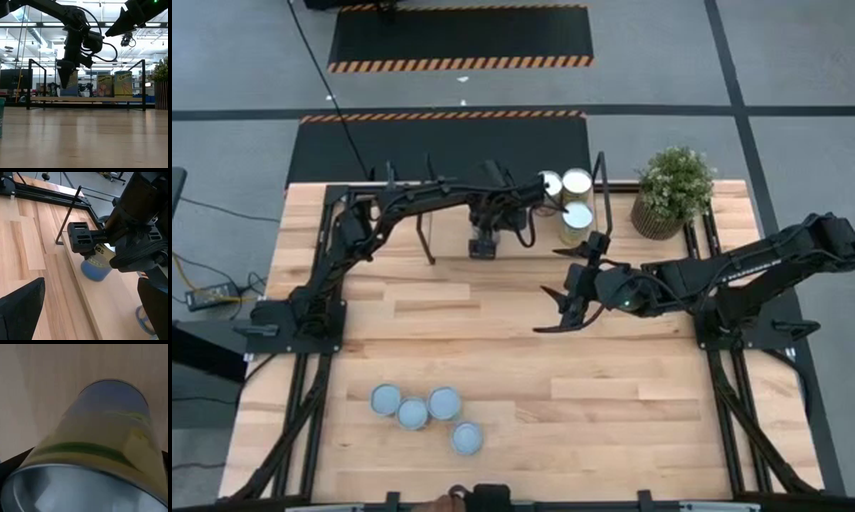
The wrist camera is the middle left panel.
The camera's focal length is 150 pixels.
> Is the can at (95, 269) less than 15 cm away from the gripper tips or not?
Nope.
